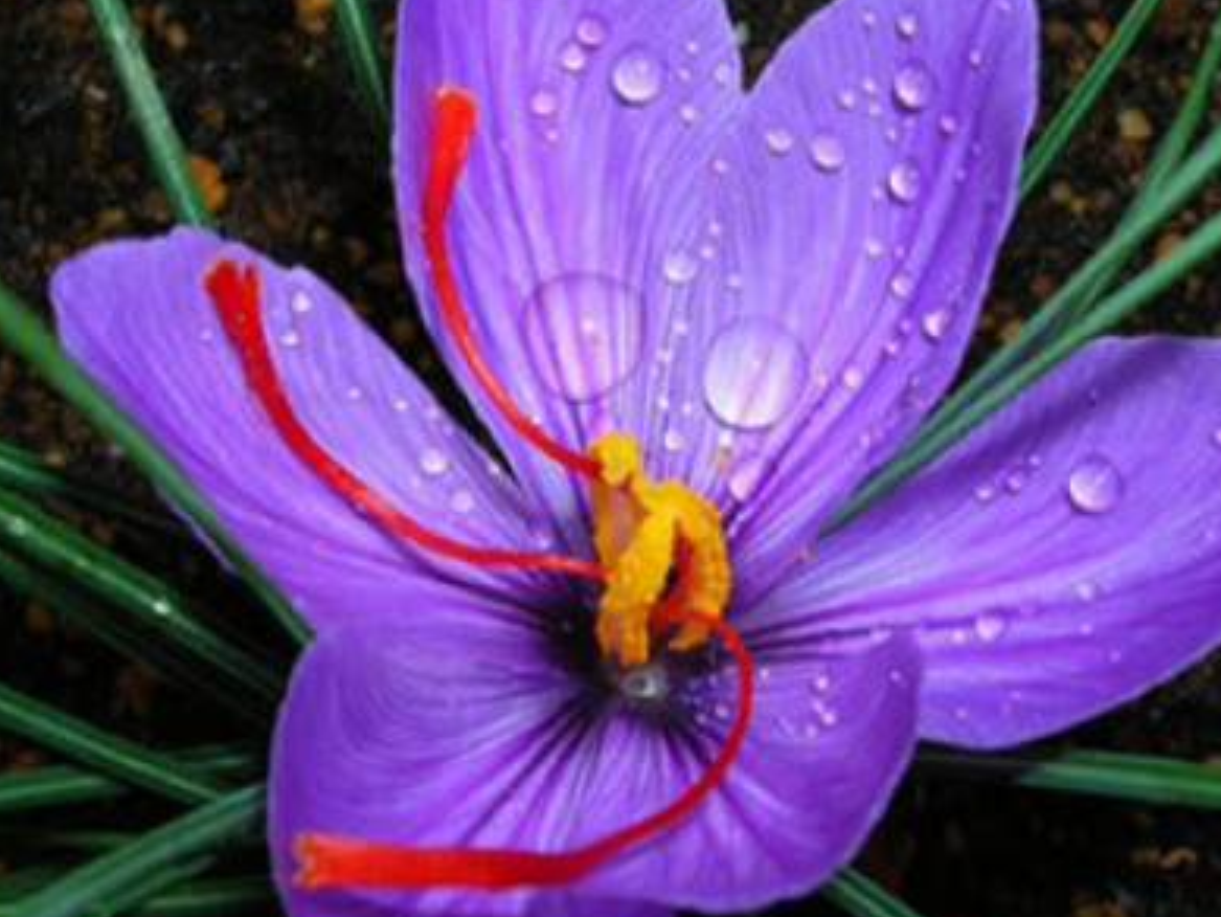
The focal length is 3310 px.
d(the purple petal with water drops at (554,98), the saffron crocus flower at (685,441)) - 2.3 centimetres
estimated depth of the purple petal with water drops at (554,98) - 19.6 centimetres
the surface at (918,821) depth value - 26.2 centimetres
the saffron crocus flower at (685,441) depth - 20.2 centimetres
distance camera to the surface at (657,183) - 19.8 centimetres
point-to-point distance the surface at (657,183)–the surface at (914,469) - 2.3 centimetres
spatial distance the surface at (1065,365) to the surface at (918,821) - 8.1 centimetres
